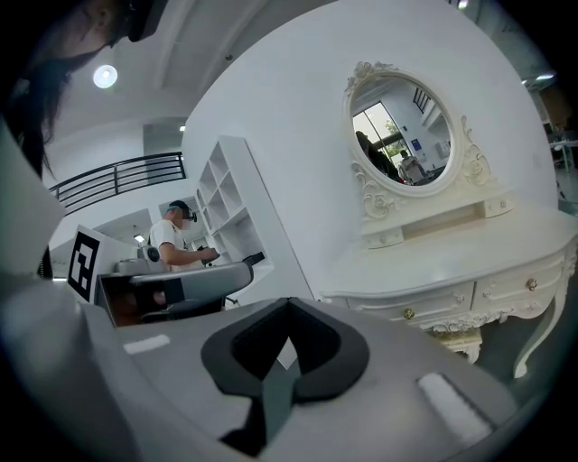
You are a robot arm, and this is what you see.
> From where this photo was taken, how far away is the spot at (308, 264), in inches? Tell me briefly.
The estimated depth of the spot at (308, 264) from the camera is 42.9 inches.
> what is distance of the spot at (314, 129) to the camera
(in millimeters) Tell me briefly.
The distance from the camera to the spot at (314, 129) is 695 millimeters.
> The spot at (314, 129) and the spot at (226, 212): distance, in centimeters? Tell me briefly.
The straight-line distance between the spot at (314, 129) and the spot at (226, 212) is 123.0 centimeters.
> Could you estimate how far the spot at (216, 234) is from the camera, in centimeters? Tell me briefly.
Along the camera's viewing axis, the spot at (216, 234) is 148.1 centimeters out.
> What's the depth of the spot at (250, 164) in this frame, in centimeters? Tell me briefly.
In this image, the depth of the spot at (250, 164) is roughly 105.2 centimeters.
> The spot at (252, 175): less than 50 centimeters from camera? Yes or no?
no
